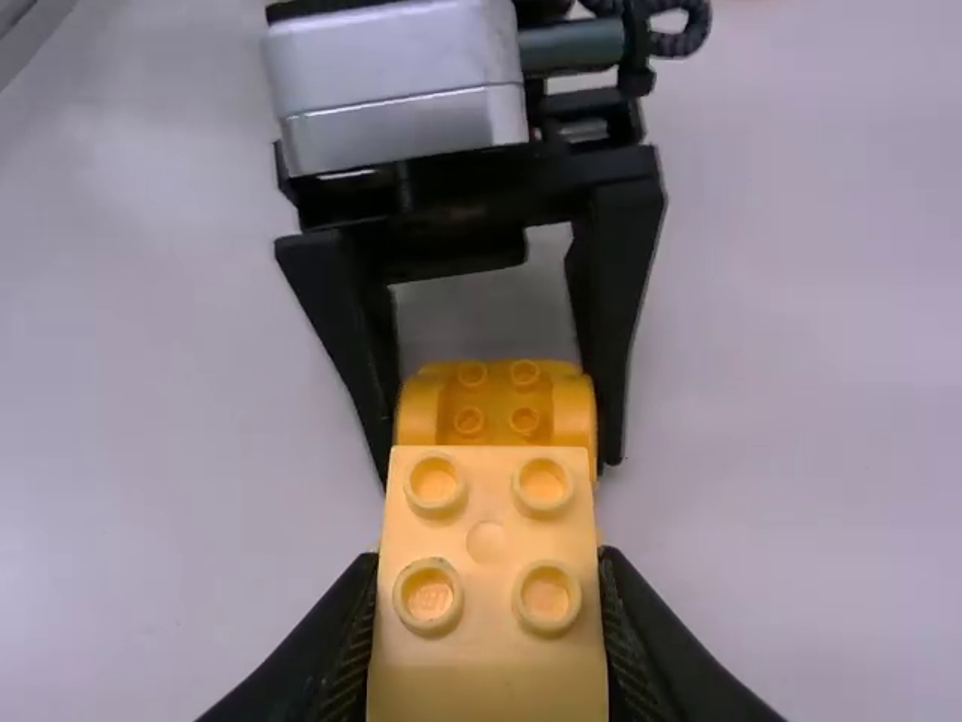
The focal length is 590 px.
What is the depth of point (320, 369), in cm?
21.7
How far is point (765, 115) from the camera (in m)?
0.293
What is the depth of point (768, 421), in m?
0.198
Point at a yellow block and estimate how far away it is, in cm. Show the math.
Position in the image: (487, 602)
Edge pixels: (378, 584), (597, 584)
Apparent size = 597 - 378 = 219 px
True size ~ 3.1 cm
Distance from the camera = focal length * true size / apparent size = 590 * 3.1 / 219 = 8.4 cm
